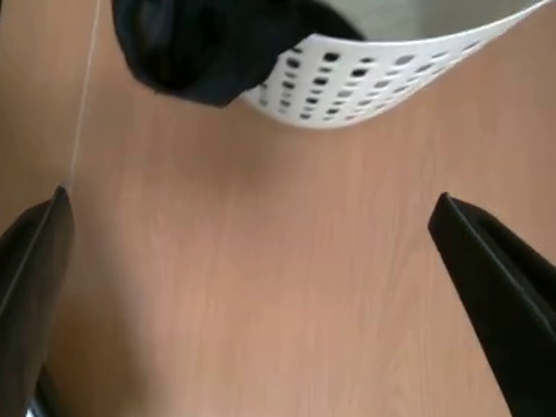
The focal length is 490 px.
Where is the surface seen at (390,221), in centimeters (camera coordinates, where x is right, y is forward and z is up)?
(16.5, 75.2, -2.0)

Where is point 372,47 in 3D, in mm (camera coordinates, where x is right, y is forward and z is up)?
(80, 441, 138)

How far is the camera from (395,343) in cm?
72.5

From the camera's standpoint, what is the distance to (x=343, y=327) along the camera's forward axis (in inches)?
28.44

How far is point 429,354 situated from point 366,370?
0.311 ft

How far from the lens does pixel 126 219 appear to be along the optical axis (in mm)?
721

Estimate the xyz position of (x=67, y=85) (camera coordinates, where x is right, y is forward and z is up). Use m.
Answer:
(-0.333, 0.747, 0.195)

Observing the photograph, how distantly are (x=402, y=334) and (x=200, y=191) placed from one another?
1.198 ft

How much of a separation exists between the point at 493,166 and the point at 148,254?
534mm

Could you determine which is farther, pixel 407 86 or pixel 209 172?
pixel 209 172

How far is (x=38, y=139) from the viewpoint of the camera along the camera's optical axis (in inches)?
28.74

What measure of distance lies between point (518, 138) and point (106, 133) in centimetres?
62.8

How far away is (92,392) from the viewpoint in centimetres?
67.9

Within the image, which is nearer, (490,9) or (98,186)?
(490,9)

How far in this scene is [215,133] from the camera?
753 millimetres

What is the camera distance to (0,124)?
729 millimetres

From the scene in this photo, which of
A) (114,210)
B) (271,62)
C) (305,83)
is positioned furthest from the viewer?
(114,210)

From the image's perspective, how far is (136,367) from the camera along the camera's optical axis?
0.69 metres

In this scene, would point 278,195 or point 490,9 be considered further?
point 278,195

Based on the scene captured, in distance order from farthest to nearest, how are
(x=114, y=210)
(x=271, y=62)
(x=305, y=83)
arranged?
1. (x=114, y=210)
2. (x=305, y=83)
3. (x=271, y=62)

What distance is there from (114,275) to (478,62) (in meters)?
0.64

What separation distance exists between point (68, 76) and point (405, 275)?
0.60 m

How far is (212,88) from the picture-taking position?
468 mm
